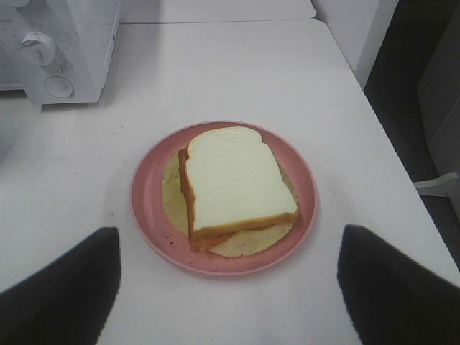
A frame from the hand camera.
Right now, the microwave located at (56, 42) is 413 mm from the gripper tips.
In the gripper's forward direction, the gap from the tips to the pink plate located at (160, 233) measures 229 mm.
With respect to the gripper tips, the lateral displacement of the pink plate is 69 mm left.
